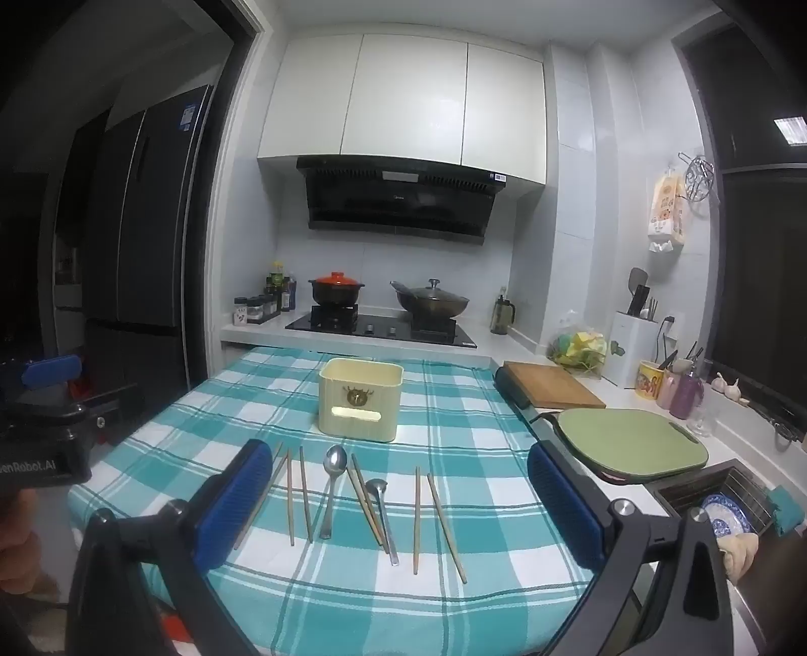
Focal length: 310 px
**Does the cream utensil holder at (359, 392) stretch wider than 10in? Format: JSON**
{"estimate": false}

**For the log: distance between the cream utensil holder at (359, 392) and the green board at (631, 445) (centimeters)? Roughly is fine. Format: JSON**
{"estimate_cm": 56}

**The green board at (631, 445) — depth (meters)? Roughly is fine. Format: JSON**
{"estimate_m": 0.47}

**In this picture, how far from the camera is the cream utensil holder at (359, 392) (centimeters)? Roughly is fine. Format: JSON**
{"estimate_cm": 57}

